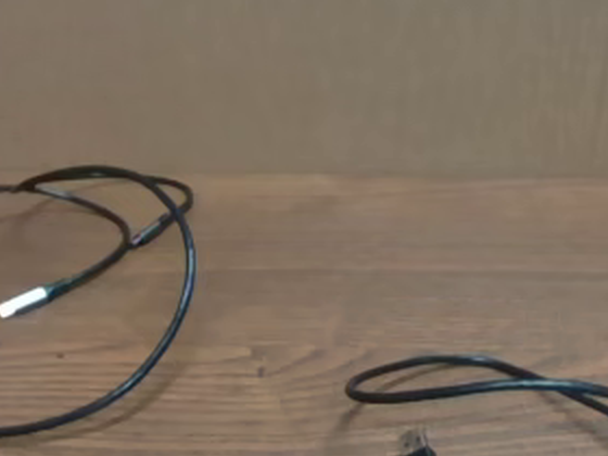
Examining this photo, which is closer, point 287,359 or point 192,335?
point 287,359

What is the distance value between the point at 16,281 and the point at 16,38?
23.4 cm

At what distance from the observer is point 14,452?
0.346 metres

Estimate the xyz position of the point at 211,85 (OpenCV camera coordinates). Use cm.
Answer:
(-7.5, -11.8, 61.3)

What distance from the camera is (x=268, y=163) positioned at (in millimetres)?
636

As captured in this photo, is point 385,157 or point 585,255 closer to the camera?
point 585,255

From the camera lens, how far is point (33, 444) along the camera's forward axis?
35.0 cm

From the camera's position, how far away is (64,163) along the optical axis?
2.177 feet

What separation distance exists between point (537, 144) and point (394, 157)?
12.4 cm

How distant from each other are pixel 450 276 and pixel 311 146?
210mm

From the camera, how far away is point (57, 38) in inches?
24.20

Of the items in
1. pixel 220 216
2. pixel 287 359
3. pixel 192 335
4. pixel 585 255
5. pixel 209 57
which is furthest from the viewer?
pixel 209 57

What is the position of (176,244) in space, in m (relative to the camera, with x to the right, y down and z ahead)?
(-0.090, 0.013, 0.527)

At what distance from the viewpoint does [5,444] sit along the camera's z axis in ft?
1.152

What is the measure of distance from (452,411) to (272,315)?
13.4 cm

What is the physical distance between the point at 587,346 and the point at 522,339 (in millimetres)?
37

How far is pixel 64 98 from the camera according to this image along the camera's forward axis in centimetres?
63.6

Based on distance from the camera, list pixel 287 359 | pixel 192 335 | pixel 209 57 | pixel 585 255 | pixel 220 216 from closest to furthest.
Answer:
pixel 287 359, pixel 192 335, pixel 585 255, pixel 220 216, pixel 209 57

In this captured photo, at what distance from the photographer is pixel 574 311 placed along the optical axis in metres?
0.420

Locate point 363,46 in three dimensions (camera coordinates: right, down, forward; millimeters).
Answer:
(50, -147, 582)

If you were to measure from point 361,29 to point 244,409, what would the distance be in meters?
0.341

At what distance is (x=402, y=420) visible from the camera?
34.6 centimetres

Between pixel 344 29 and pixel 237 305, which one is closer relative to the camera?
pixel 237 305
